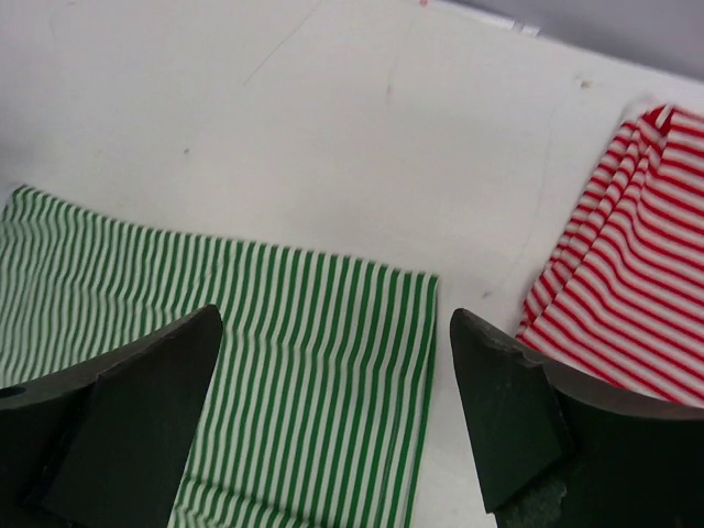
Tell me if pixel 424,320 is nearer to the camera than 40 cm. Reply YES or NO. YES.
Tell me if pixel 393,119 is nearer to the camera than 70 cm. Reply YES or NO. YES.
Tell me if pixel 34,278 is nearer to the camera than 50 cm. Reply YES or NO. YES.
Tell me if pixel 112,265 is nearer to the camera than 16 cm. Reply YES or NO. NO.
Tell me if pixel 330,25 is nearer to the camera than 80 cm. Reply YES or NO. YES.
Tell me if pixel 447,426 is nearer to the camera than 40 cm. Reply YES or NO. YES.
